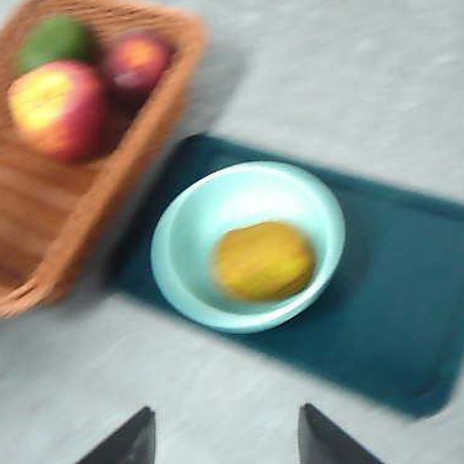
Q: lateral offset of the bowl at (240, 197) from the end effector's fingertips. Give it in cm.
Right: 1.1 centimeters
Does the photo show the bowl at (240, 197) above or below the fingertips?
Above
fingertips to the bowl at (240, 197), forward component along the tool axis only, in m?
0.301 meters
